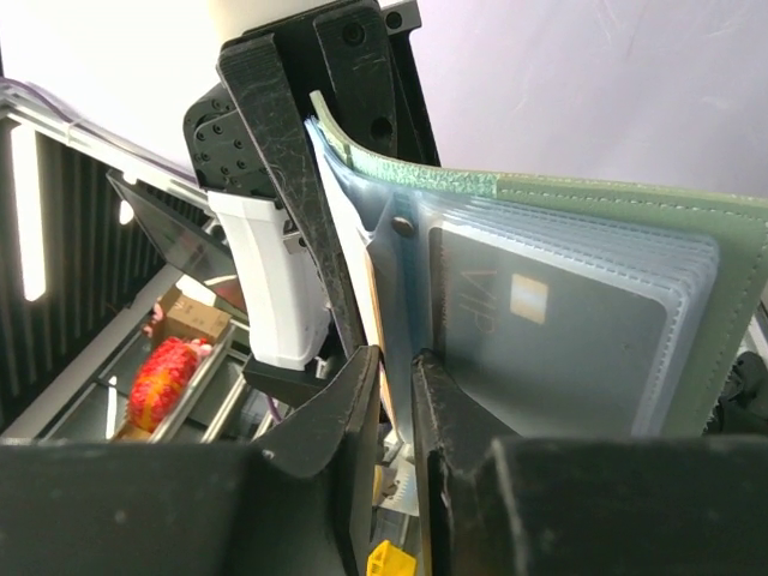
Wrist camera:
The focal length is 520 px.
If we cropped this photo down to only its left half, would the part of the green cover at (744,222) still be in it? no
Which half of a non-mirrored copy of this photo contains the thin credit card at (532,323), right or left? right
